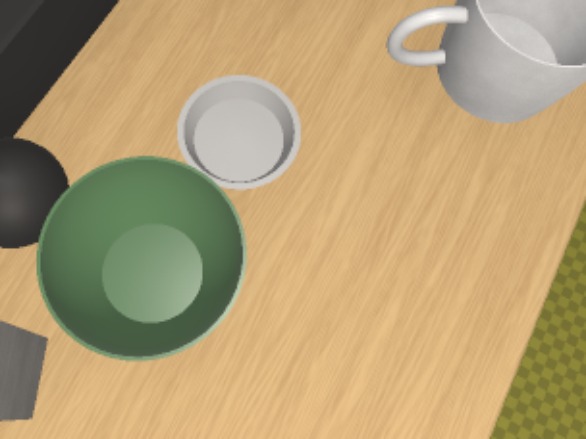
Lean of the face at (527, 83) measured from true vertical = 2 deg
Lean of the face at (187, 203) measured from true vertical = 28 deg
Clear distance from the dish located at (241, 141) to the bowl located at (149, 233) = 0.021 m
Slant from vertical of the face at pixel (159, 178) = 19 deg
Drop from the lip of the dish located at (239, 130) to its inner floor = 0.015 m
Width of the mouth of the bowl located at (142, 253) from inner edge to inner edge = 0.111 m
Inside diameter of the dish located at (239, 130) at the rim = 0.073 m
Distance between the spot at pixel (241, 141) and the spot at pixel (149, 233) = 0.089 m
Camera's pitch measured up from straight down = 17 deg
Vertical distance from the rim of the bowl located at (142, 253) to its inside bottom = 0.053 m
